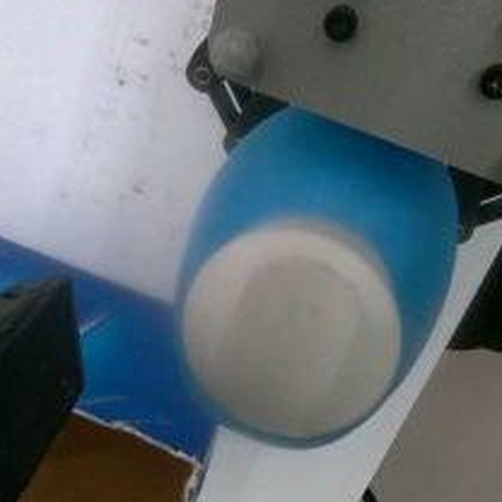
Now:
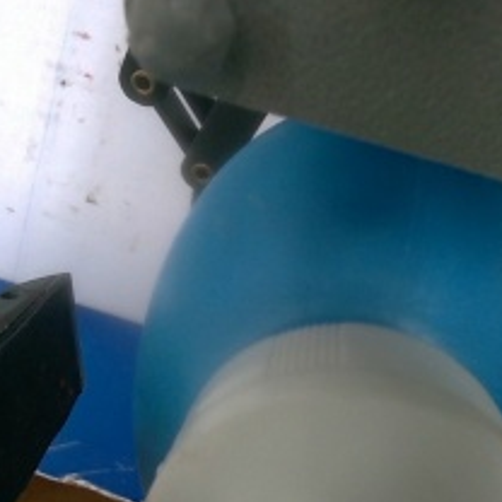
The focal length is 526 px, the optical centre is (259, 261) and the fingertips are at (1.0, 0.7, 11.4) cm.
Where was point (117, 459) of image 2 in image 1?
[156, 414]
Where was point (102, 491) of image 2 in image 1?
[146, 437]
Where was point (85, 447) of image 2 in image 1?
[128, 401]
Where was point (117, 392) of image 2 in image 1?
[155, 360]
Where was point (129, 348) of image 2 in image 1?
[165, 328]
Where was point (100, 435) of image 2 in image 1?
[140, 392]
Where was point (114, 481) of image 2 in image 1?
[156, 431]
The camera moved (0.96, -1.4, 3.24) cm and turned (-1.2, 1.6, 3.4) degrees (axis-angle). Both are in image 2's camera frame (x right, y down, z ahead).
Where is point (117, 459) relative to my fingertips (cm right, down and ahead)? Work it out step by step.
Same point in image 1: (156, 414)
Lens distortion: small
Without the rotation = (156, 414) rotated by (1.2, -1.6, -3.4) degrees = (150, 409)
Shift in y = 409 - 459 = -50 px
Pixels from centre = 409 - 261 = 148 px
Depth = (focal length * move down - pixels from centre * move ahead) / shift = (526 * (-1.4) - 148 * 3.24) / (-50) = (-736.4 - 479.52) / (-50) = -1215.92 / (-50) = 24.3 cm
Right of the camera = (x - centre x) * depth / focal length = (117 - 259) * 24.3 / 526 = -6.6 cm
Down from the camera = (y - centre y) * depth / focal length = (459 - 261) * 24.3 / 526 = 9.1 cm
From the fingertips = (right, down, depth) - fingertips = (-6.6, 9.1, 24.3) - (1.0, 0.7, 11.4) = (-7.6, 8.4, 12.9) cm
Between the fingers? no
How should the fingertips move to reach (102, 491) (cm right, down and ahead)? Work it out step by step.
Same point in image 1: (146, 437)
Lens distortion: small
Without the rotation = (146, 437) rotated by (1.2, -1.6, -3.4) degrees = (142, 433)
Shift in y = 433 - 491 = -58 px
Pixels from centre = 433 - 261 = 172 px
Depth = (focal length * move down - pixels from centre * move ahead) / shift = (526 * (-1.4) - 172 * 3.24) / (-58) = (-736.4 - 557.28) / (-58) = -1293.68 / (-58) = 22.3 cm
Right of the camera = (x - centre x) * depth / focal length = (102 - 259) * 22.3 / 526 = -6.7 cm
Down from the camera = (y - centre y) * depth / focal length = (491 - 261) * 22.3 / 526 = 9.8 cm
From the fingertips = (right, down, depth) - fingertips = (-6.7, 9.8, 22.3) - (1.0, 0.7, 11.4) = (-7.7, 9.1, 10.9) cm
Between the fingers? no
